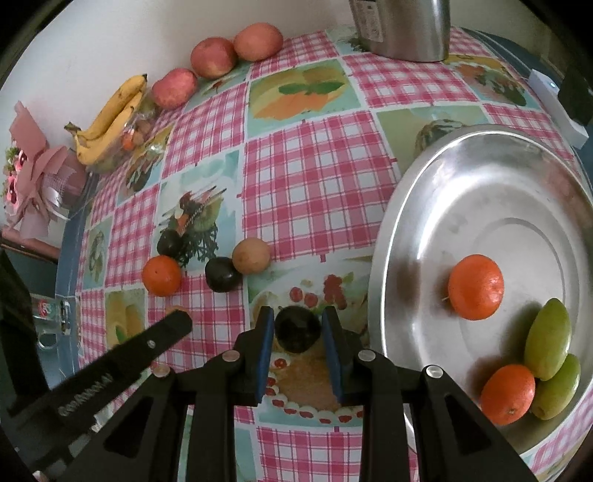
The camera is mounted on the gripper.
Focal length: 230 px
Query: Which one is more distant from the lens: the steel tray near (388, 230) or the spot at pixel (170, 102)?
Result: spot at pixel (170, 102)
Query: how far behind the dark plum near (295, 329), depth-wise, is the spot at pixel (112, 295) in millimeters? No need to be exact. Leave out the unit.
Result: 110
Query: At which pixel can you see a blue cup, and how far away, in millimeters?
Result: blue cup not found
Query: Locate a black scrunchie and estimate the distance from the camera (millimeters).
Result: not in the image
